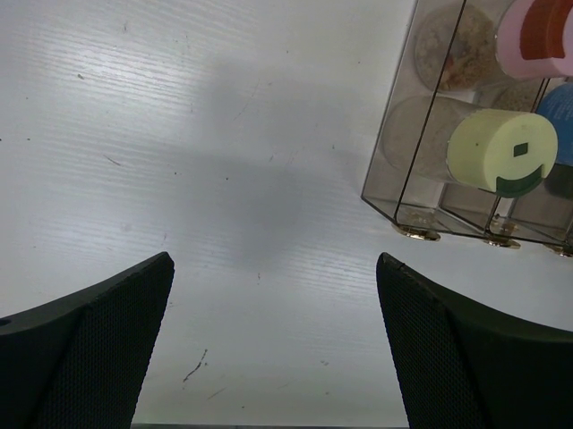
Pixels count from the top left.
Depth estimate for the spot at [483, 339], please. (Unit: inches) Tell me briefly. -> Around 2.6 in.
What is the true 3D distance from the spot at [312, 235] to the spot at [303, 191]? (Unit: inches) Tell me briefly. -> Straight line: 1.6 in.
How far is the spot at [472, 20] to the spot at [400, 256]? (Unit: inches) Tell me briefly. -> Estimated: 7.7 in.
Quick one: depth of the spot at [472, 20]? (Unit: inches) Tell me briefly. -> Roughly 9.1 in from the viewpoint.
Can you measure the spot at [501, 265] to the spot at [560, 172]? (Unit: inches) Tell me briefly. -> Straight line: 4.1 in.
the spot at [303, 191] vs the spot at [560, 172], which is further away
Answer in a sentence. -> The farther one is the spot at [560, 172].
